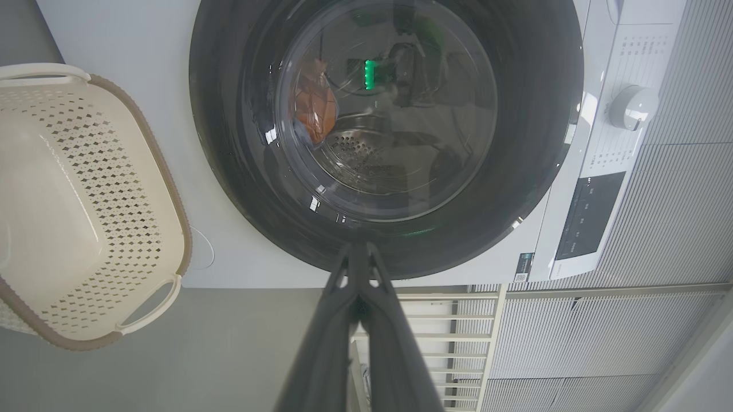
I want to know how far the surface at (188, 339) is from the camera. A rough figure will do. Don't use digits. Sixty-one centimetres.
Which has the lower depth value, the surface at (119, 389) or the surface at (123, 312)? The surface at (123, 312).
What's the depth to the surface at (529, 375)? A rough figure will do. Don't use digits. One hundred seventy-seven centimetres.
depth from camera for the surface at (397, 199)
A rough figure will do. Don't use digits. Forty-six centimetres.
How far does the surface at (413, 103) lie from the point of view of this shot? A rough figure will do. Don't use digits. Forty-two centimetres.
